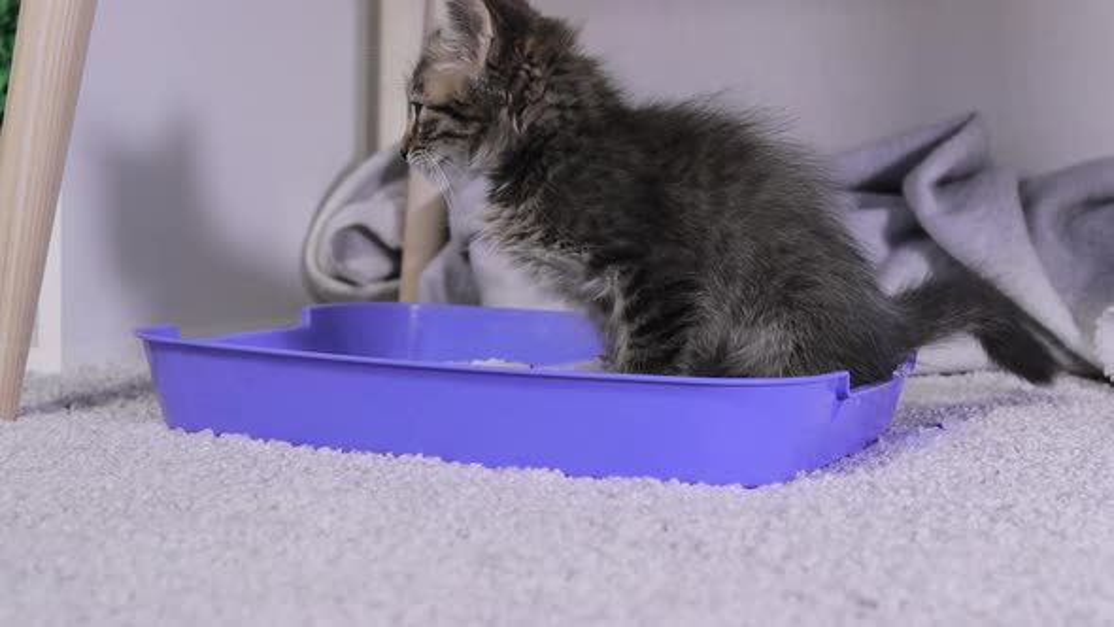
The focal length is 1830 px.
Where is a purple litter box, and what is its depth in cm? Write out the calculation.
Pixel: (506, 405)
Opposite edges: (150, 359), (886, 427)
Span in the image = √((886 − 150)² + (427 − 359)²) = 739 px
Actual span ≈ 35.0 cm
Distance = focal length × actual span / span in the image = 1830 × 35.0 / 739 = 86.7 cm
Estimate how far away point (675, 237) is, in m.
0.920
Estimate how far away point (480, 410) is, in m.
0.856
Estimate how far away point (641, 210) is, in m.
0.921
